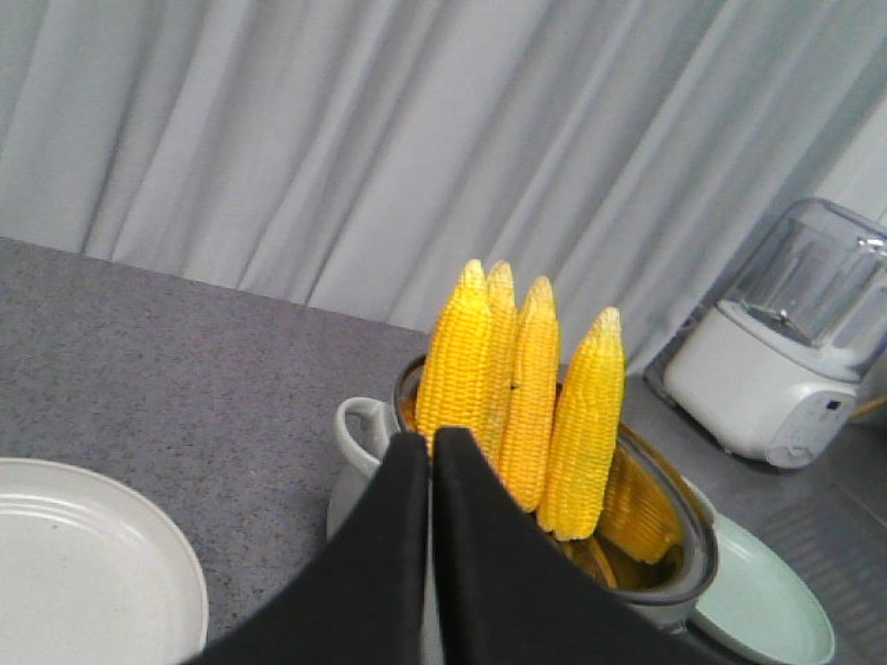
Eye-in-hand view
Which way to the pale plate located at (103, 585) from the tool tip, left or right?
Left.
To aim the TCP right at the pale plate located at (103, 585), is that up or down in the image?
Down.
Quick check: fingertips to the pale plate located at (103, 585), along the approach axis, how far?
About 0.201 metres.
